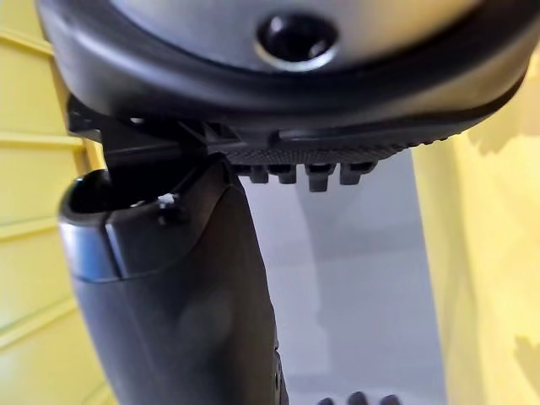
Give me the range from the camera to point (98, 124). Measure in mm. Estimated at 63mm.
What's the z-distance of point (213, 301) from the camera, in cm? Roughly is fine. Around 6cm.
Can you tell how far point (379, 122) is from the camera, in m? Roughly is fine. Approximately 0.06m.
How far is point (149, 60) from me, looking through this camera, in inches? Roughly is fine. Close to 2in.
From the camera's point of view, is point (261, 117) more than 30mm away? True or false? True.
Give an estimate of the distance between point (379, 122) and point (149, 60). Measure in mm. roughly 52mm
